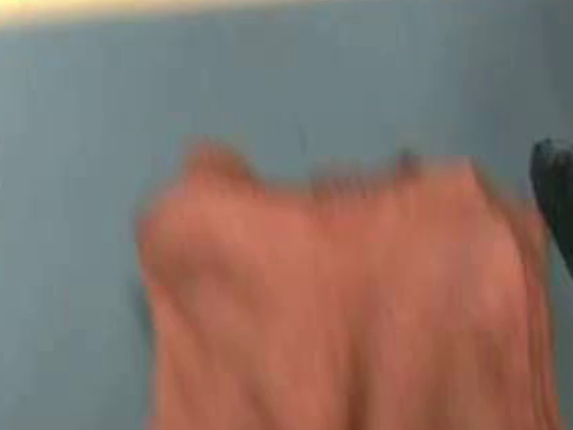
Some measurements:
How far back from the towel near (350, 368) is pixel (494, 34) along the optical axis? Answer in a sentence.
Pixel (494, 34) sits deeper in the scene than the towel near (350, 368), by 17.4cm.
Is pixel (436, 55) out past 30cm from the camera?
yep
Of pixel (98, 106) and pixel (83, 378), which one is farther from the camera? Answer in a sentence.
In this photo, of pixel (83, 378) and pixel (98, 106), the more distant one is pixel (98, 106).
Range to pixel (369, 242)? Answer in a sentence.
The range from the camera to pixel (369, 242) is 22.3cm.
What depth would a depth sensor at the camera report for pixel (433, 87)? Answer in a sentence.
Pixel (433, 87) sits 34.2cm from the camera.
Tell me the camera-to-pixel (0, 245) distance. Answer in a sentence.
Measured from the camera, pixel (0, 245) is 29.8cm away.
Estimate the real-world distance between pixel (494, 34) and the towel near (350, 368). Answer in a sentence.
A straight line from pixel (494, 34) to the towel near (350, 368) would be 22.4cm long.
